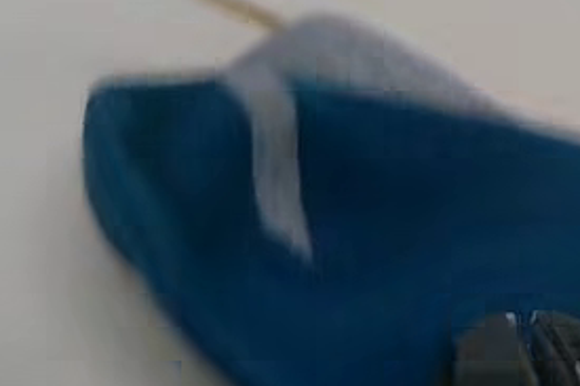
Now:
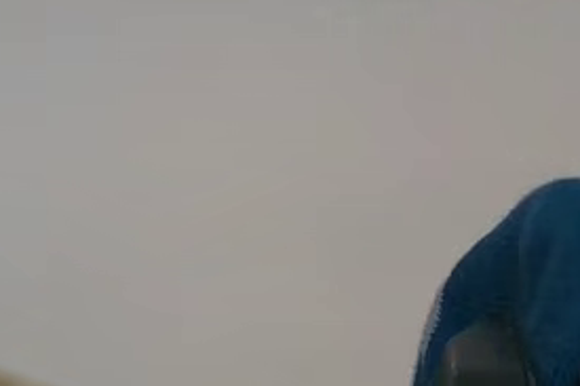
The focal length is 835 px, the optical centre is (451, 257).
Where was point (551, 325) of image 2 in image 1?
on the gripper
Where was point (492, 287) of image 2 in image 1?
on the gripper
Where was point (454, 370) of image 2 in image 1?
on the gripper
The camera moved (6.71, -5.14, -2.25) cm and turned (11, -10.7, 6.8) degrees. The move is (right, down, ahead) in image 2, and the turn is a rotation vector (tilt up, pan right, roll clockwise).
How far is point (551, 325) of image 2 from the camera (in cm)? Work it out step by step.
Match in image 1: it moves with the camera, so can't triangulate
Depth ≈ 7.9 cm
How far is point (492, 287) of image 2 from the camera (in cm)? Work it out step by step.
Match in image 1: it moves with the camera, so can't triangulate
Depth ≈ 9.3 cm
